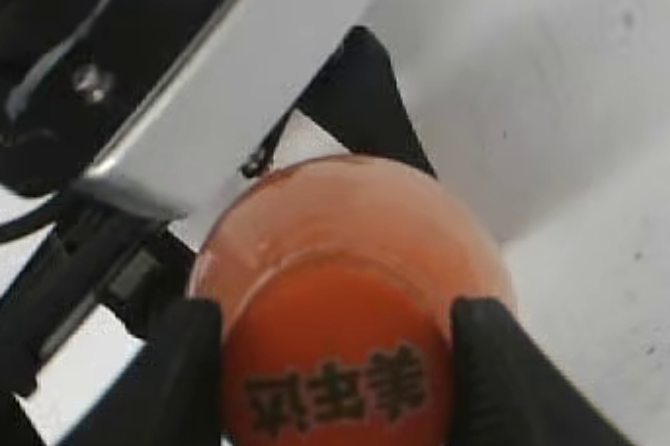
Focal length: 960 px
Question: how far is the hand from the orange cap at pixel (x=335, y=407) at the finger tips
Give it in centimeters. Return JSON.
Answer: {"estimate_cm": 0.7}

